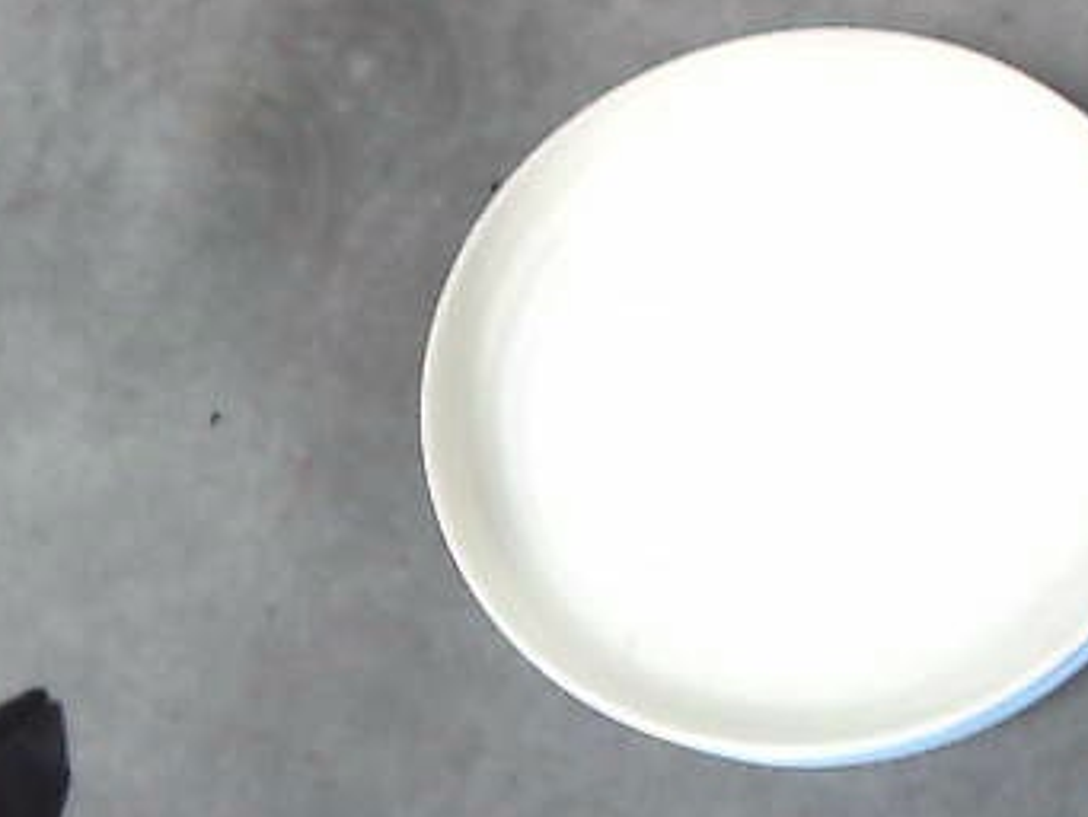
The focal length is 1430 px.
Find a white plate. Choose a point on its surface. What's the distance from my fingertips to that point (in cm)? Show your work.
Where the fingertips would meet: at (605, 733), depth ≈ 12.3 cm
White plate: at (821, 390), depth ≈ 39.6 cm
Forward = object depth - fingertip depth = 39.6 - 12.3 = 27.3 cm
Right of the fingertips ≈ 6.2 cm
Down from the fingertips ≈ -2.9 cm
Distance = √(forward² + right² + down²) = √(27.3² + 6.2² + (-2.9)²) = 28.1 cm
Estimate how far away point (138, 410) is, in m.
0.492
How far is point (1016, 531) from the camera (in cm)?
36.4
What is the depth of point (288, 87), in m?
0.519
